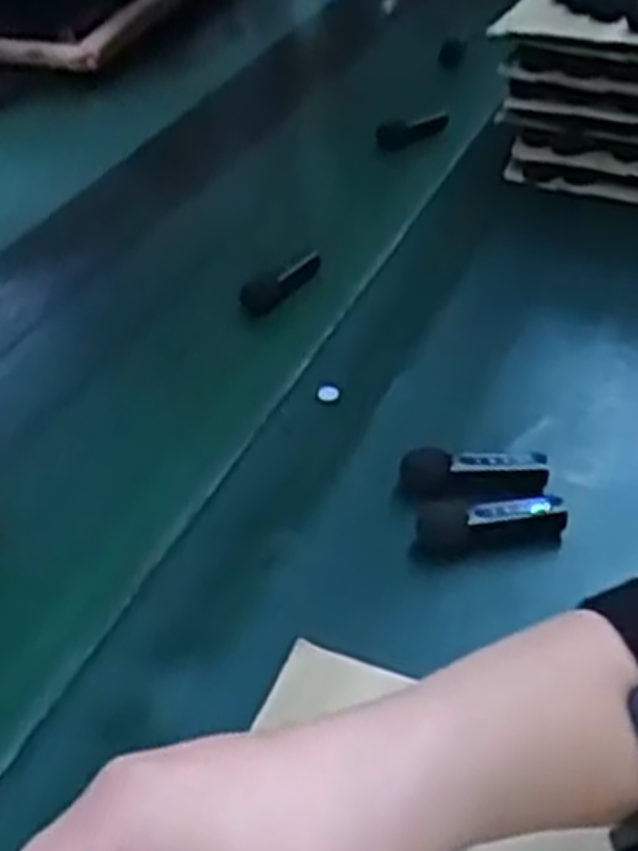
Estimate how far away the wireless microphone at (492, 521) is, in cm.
50.7
